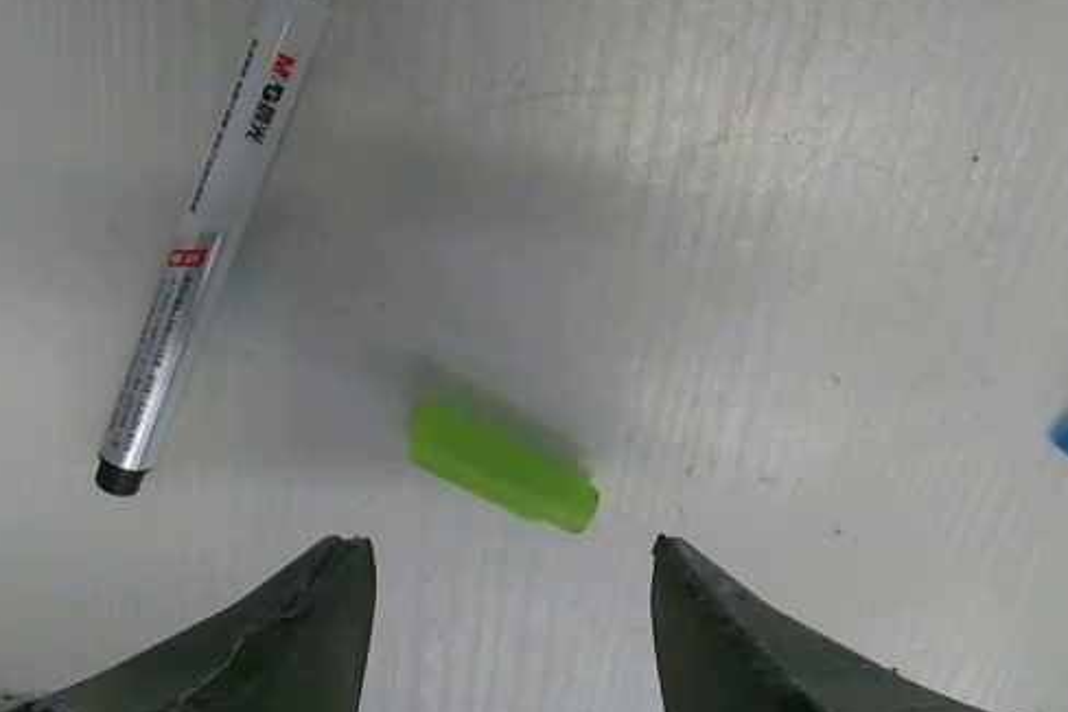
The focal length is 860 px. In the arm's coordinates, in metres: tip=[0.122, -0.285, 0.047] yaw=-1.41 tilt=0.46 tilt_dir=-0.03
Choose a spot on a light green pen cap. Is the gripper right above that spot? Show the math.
Light green pen cap: at (456, 448)
Spot straight below the gripper: (498, 487)
Gap right in the image ≈ -0.009 m
Gap up in the image ≈ 0.009 m
Image right, in the arm's axes = (cos(yaw), sin(yaw)) = (cos(-1.41), sin(-1.41)) = (0.160, -0.987)
Image up, in the arm's axes = (-sin(yaw), cos(yaw)) = (0.987, 0.160)
Move = gap right × image right + gap up × image up = -0.009 × (0.160, -0.987) + 0.009 × (0.987, 0.160) = (0.007, 0.010) m
Goal = tip + move = (0.122, -0.285) + (0.007, 0.010) = (0.129, -0.275) m
Distance to move = √(0.007² + 0.010²) = 0.012 m
Lined up (within 0.02 m)? 0.012 < 0.02, so yes
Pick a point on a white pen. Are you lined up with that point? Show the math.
White pen: at (296, 9)
Spot straight below the gripper: (498, 487)
Gap right in the image ≈ -0.032 m
Gap up in the image ≈ 0.086 m
Image right, in the arm's axes = (cos(yaw), sin(yaw)) = (cos(-1.41), sin(-1.41)) = (0.160, -0.987)
Image up, in the arm's axes = (-sin(yaw), cos(yaw)) = (0.987, 0.160)
Move = gap right × image right + gap up × image up = -0.032 × (0.160, -0.987) + 0.086 × (0.987, 0.160) = (0.080, 0.045) m
Goal = tip + move = (0.122, -0.285) + (0.080, 0.045) = (0.202, -0.240) m
Distance to move = √(0.080² + 0.045²) = 0.092 m
Lined up (within 0.02 m)? 0.092 ≥ 0.02, so no
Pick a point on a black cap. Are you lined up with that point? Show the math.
Black cap: at (117, 480)
Spot straight below the gripper: (498, 487)
Gap right in the image ≈ -0.075 m
Gap up in the image ≈ 0.004 m
Image right, in the arm's axes = (cos(yaw), sin(yaw)) = (cos(-1.41), sin(-1.41)) = (0.160, -0.987)
Image up, in the arm's axes = (-sin(yaw), cos(yaw)) = (0.987, 0.160)
Move = gap right × image right + gap up × image up = -0.075 × (0.160, -0.987) + 0.004 × (0.987, 0.160) = (-0.008, 0.075) m
Goal = tip + move = (0.122, -0.285) + (-0.008, 0.075) = (0.114, -0.210) m
Distance to move = √((-0.008)² + 0.075²) = 0.075 m
Lined up (within 0.02 m)? 0.075 ≥ 0.02, so no
